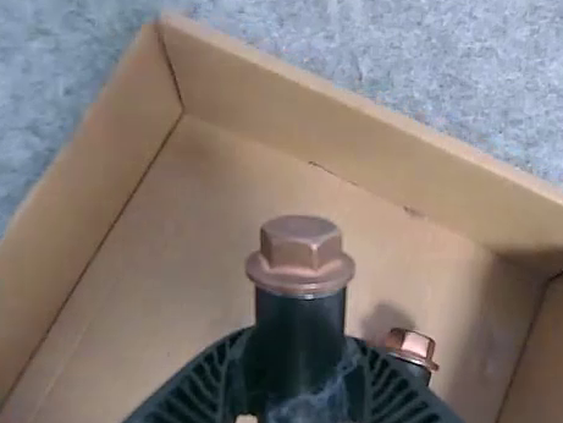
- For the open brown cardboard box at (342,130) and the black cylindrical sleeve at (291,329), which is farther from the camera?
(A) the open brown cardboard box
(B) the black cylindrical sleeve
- (A) the open brown cardboard box
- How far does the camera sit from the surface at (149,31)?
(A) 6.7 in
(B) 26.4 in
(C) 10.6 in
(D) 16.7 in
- (A) 6.7 in
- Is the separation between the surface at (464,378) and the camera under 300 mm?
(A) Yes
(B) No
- (A) Yes
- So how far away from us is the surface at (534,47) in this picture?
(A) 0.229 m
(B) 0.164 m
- (A) 0.229 m
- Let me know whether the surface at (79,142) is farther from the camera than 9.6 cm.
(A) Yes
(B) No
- (A) Yes
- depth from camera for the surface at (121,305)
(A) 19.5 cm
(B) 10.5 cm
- (A) 19.5 cm
